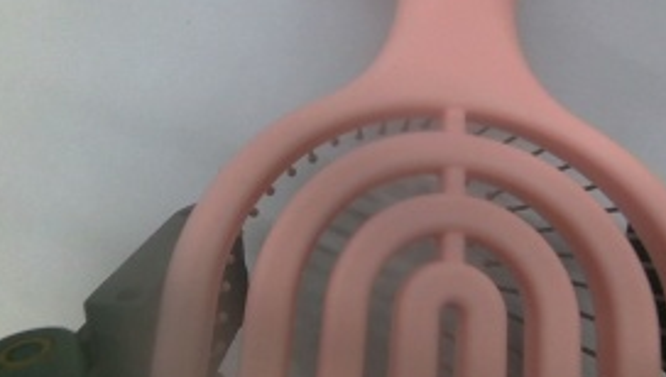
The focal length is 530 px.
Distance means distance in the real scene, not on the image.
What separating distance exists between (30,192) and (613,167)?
11.4 cm

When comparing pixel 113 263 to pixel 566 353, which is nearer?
pixel 566 353

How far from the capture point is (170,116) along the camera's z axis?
117 millimetres

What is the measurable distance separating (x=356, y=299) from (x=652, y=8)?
0.10m

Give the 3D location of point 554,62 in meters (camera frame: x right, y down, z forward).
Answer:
(0.048, -0.027, 0.110)

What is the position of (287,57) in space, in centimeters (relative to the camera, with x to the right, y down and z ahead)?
(-0.9, -2.8, 11.5)

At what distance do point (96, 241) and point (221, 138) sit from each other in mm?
35

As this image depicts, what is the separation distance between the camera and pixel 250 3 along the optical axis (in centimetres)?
11.5

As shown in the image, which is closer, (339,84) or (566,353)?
(566,353)

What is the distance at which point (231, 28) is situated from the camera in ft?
0.38

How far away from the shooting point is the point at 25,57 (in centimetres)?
11.9

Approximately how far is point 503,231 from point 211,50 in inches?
3.11

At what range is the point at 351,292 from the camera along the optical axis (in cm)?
6.4

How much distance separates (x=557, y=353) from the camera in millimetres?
61

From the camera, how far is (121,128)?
4.64 inches

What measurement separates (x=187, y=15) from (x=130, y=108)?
0.076 ft

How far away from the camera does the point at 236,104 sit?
11.6 cm

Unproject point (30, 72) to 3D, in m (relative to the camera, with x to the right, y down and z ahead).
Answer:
(-0.064, -0.025, 0.119)

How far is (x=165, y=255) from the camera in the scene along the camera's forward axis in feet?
0.25
